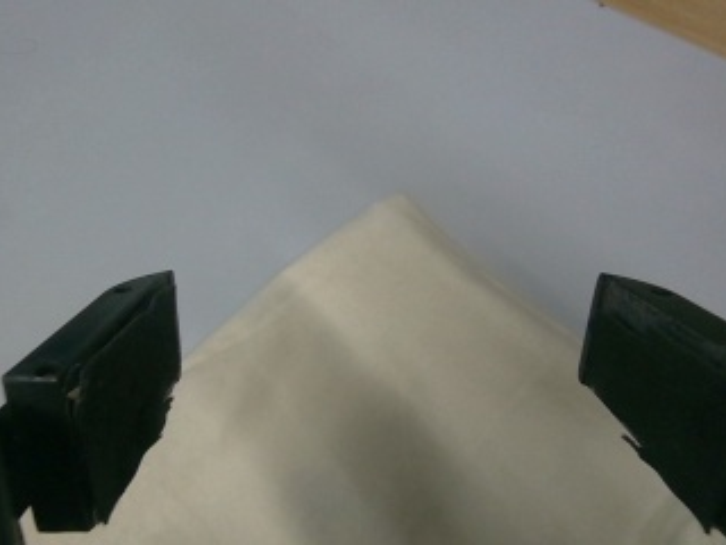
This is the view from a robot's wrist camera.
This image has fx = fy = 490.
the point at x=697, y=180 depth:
20 cm
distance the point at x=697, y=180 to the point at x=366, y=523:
18 cm
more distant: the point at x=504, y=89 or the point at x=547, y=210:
the point at x=504, y=89
